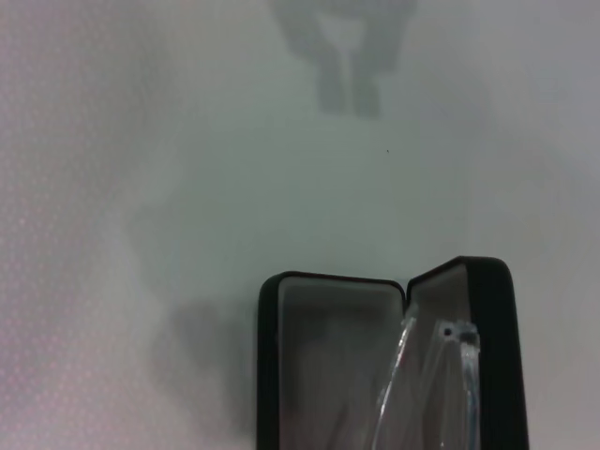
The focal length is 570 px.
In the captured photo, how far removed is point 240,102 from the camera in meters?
0.254

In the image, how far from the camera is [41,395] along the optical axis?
0.638 feet

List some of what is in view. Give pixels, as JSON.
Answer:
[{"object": "fully transparent plastic glasses", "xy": [426, 374]}]

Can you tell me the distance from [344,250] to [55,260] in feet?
0.399

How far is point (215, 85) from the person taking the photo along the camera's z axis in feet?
0.820

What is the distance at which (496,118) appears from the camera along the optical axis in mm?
337

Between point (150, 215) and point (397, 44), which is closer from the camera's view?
point (150, 215)

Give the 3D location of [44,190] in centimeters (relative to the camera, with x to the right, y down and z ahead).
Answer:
(-9.5, -1.3, 20.8)

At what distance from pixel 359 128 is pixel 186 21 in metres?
0.095

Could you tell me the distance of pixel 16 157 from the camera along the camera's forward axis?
0.206 metres

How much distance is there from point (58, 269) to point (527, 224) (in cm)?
24.4

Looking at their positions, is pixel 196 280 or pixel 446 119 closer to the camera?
pixel 196 280

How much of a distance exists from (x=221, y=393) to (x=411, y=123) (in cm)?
16.9

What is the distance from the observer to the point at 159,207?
227 millimetres

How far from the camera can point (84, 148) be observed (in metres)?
0.218

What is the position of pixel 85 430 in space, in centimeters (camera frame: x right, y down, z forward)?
(-7.6, 7.1, 19.9)

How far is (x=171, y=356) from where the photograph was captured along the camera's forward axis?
217mm
